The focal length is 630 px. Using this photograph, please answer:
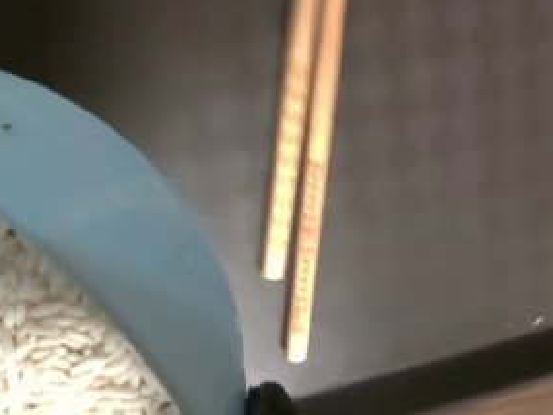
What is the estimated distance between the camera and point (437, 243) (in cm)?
24.1

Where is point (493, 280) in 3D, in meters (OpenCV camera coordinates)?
(0.084, 0.028, 0.253)

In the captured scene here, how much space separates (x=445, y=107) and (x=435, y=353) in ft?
0.318

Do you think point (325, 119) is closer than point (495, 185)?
Yes

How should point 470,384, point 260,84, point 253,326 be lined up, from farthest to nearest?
point 470,384
point 253,326
point 260,84

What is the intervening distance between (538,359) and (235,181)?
14.6cm

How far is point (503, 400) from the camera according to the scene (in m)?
0.274

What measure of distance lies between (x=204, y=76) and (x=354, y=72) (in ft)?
0.168

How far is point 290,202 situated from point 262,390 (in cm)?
13.2

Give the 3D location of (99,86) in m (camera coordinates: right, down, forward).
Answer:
(-0.055, -0.038, 0.191)

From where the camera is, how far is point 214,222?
0.700ft

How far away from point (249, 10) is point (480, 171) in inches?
4.13

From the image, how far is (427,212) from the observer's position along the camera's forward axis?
23.6 cm

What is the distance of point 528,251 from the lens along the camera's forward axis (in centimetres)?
25.4

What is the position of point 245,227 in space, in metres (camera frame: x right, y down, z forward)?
(-0.011, 0.007, 0.217)

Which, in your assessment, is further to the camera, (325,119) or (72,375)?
(325,119)

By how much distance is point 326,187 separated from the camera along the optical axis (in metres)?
0.222

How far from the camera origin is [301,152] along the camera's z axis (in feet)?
0.703

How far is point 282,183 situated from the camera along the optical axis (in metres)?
0.216

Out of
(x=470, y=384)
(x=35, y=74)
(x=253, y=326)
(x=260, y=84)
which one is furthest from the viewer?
(x=470, y=384)

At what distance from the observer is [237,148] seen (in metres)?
0.209

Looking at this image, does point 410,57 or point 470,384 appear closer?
point 410,57

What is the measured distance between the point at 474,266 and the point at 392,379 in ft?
0.176
